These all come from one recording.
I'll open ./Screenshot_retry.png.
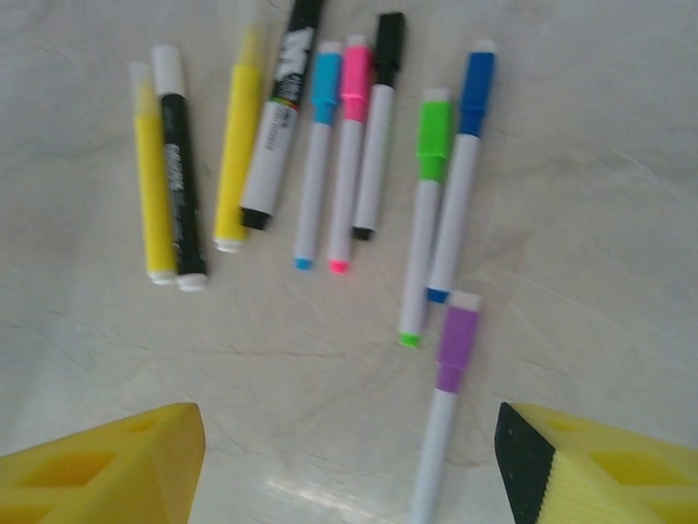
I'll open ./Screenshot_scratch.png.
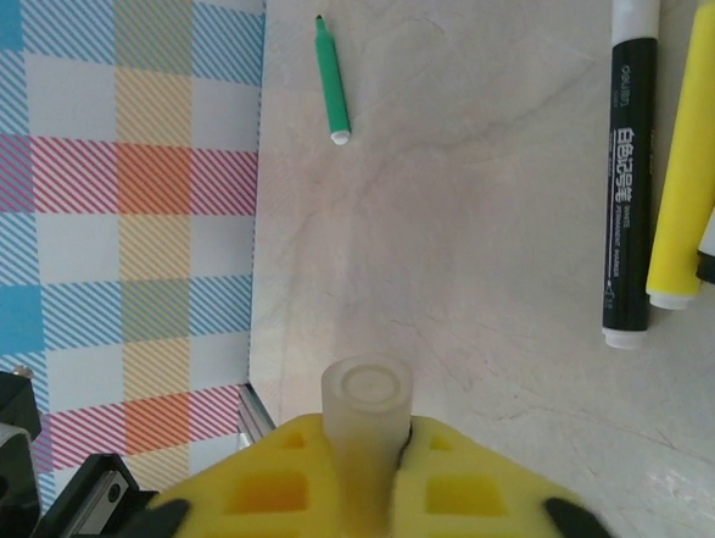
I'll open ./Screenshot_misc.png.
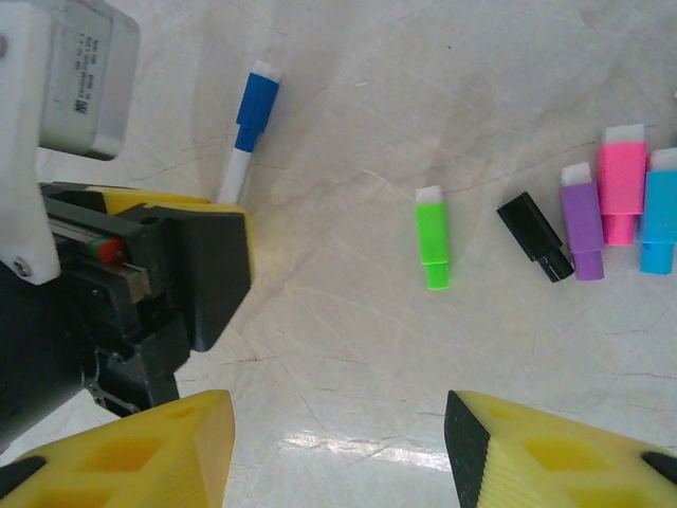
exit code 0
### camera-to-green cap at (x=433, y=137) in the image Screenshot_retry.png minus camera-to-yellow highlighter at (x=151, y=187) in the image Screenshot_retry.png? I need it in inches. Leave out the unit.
-2.2

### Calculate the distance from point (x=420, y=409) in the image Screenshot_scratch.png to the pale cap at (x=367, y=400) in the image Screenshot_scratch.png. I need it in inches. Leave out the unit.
9.9

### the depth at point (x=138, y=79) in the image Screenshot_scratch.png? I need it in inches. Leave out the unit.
22.3

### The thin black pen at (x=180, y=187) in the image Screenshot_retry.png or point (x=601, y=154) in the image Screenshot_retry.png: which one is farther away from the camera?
thin black pen at (x=180, y=187) in the image Screenshot_retry.png

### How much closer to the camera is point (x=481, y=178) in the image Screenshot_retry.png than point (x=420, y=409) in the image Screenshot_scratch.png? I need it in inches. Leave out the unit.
5.2

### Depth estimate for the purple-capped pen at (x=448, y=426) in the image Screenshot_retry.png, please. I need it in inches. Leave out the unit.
7.1

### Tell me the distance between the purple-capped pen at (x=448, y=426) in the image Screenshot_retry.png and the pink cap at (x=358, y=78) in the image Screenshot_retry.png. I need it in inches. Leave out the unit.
6.4

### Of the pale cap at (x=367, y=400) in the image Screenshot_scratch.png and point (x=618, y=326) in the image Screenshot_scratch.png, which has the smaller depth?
pale cap at (x=367, y=400) in the image Screenshot_scratch.png

